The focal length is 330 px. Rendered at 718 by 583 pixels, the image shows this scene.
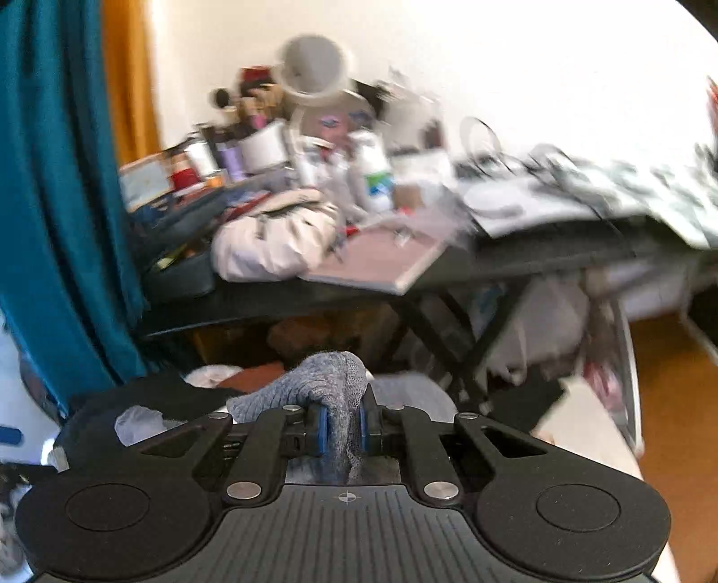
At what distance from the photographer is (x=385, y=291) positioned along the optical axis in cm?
42.4

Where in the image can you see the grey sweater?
[323, 381]

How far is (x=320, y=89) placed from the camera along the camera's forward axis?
653 millimetres

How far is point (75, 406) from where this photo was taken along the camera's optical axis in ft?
1.495

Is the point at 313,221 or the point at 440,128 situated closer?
the point at 313,221

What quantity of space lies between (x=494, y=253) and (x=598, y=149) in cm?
78.5

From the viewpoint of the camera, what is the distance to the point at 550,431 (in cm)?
40.3

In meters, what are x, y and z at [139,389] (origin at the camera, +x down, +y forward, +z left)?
(0.128, 0.452, 0.327)

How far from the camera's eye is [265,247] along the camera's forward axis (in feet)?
1.551

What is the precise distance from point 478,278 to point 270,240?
0.295m

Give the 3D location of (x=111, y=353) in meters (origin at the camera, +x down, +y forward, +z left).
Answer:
(0.073, 0.462, 0.395)

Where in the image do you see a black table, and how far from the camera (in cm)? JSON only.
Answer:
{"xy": [269, 310], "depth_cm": 46.8}

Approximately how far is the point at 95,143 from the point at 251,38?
578 mm

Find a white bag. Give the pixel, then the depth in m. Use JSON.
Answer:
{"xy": [274, 242], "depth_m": 0.471}

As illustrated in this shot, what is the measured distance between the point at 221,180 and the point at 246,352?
1.383ft

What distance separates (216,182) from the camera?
2.236 feet

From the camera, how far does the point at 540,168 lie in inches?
23.17

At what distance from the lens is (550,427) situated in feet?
1.346

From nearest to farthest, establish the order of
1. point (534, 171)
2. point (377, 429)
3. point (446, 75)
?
1. point (377, 429)
2. point (534, 171)
3. point (446, 75)

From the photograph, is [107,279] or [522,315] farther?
[522,315]
